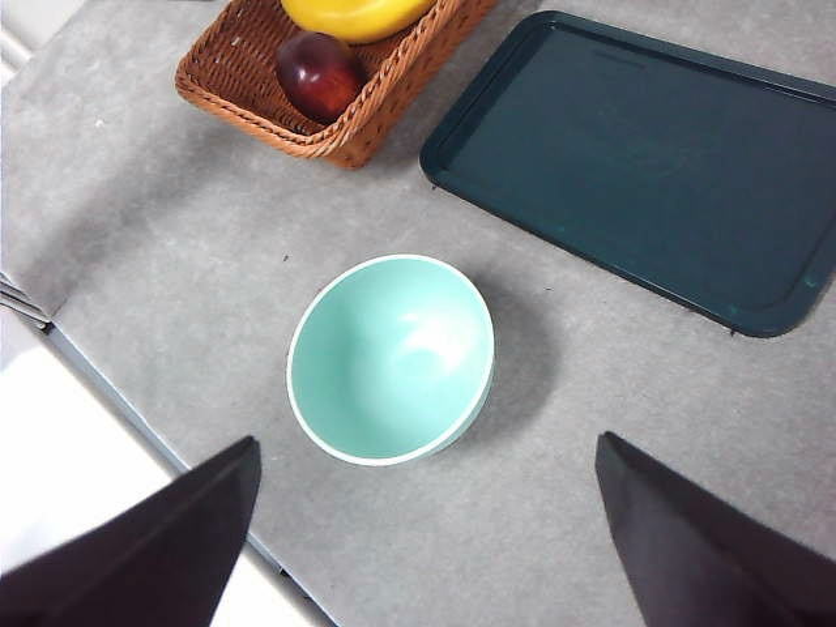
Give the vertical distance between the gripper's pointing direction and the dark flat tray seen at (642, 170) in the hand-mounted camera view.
2.0 centimeters up.

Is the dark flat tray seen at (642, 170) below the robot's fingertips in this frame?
No.

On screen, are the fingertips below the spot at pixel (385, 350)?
Yes.

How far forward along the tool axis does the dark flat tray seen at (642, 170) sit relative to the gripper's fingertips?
Roughly 27.8 centimeters.

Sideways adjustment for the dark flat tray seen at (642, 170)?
13.5 centimeters to the right.

